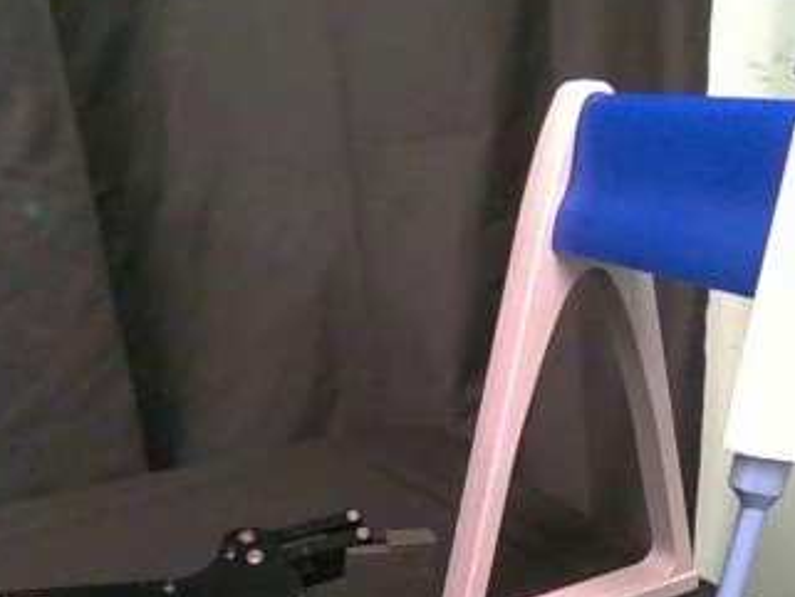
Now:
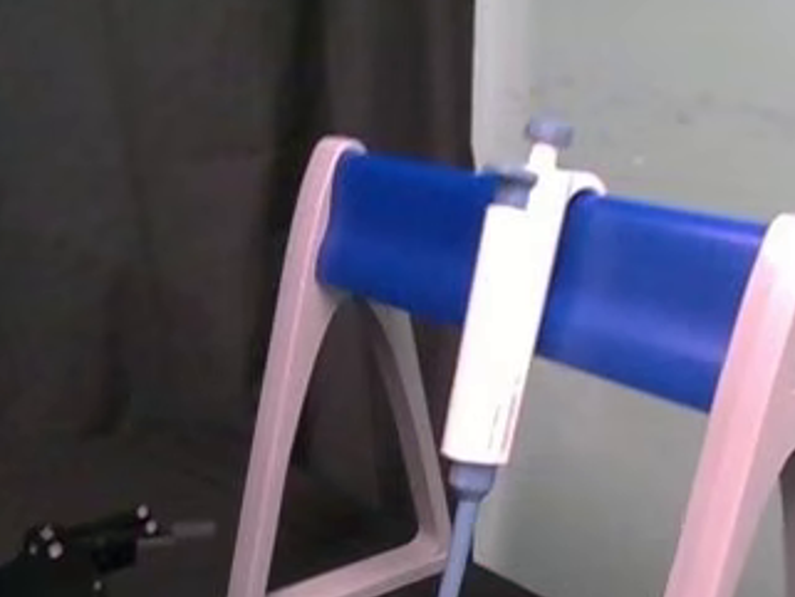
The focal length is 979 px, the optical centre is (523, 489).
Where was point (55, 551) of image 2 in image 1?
[255, 557]
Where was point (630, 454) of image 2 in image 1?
out of view
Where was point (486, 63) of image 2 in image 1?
[724, 29]
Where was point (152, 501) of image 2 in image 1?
[362, 506]
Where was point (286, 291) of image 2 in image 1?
[516, 265]
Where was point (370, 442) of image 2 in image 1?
[585, 450]
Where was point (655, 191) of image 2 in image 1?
out of view
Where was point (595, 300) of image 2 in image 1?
out of view
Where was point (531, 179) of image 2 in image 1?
out of view
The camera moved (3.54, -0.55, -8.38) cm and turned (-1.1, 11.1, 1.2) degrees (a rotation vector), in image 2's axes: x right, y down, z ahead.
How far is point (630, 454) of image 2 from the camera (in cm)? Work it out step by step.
Match in image 1: out of view, so can't triangulate
Estimated depth ≈ 93.2 cm
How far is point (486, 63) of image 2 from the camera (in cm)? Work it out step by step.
Match in image 1: (724, 29)
Lens distortion: small
Corrected for the turn = (724, 29) rotated by (1.1, -11.1, -1.2) degrees = (523, 13)
Disparity in y = 13 − 63 = -50 px
Pixels from centre = 13 − 489 = -476 px
Depth = (focal length × move down − pixels from centre × move ahead) ÷ disparity = (979 × (-0.55) − (-476) × (-8.38)) ÷ (-50) = (-538.45 − 3988.88) ÷ (-50) = -4527.33 ÷ (-50) = 90.5 cm
